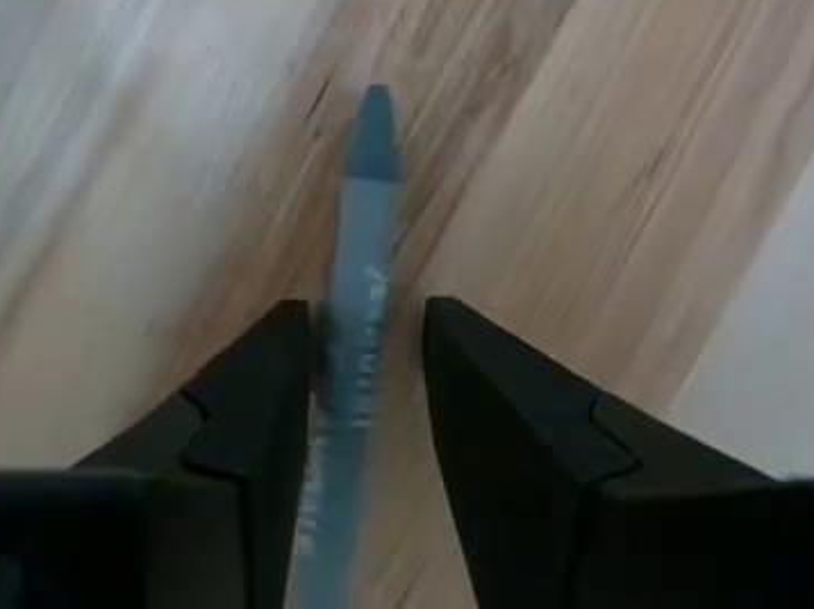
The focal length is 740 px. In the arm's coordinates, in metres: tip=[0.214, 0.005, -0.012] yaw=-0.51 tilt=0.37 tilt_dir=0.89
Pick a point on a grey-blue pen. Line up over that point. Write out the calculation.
Grey-blue pen: pixel (371, 176)
Spot straight below the gripper: (371, 336)
Gap right in the image ≈ -0.001 m
Gap up in the image ≈ 0.024 m
Image right, in the arm's axes = (cos(yaw), sin(yaw)) = (cos(-0.51), sin(-0.51)) = (0.873, -0.488)
Image up, in the arm's axes = (-sin(yaw), cos(yaw)) = (0.488, 0.873)
Move = gap right × image right + gap up × image up = -0.001 × (0.873, -0.488) + 0.024 × (0.488, 0.873) = (0.011, 0.021) m
New position = tip + move = (0.214, 0.005) + (0.011, 0.021) = (0.225, 0.026) m
Distance to move = √(0.011² + 0.021²) = 0.024 m
Lined up before the move (within 0.02 m)? 0.024 ≥ 0.02, so no
